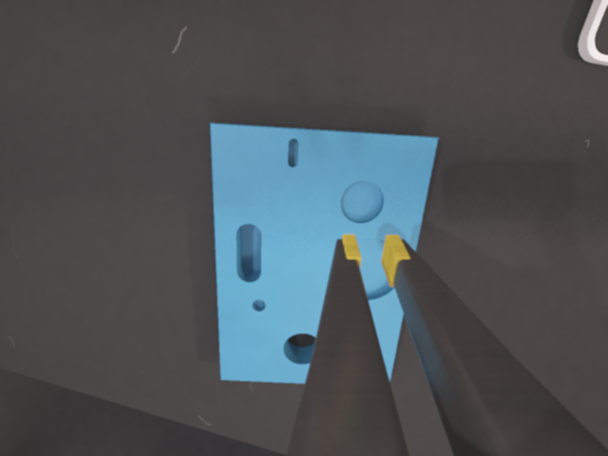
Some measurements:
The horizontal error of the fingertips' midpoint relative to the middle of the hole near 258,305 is 79 mm.
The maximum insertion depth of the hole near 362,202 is 4 mm.
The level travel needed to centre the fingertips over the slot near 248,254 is 62 mm.
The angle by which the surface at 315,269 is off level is 0°.
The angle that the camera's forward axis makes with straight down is 19°.
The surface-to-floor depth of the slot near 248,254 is 15 mm.
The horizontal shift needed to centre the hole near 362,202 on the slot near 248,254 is 71 mm.
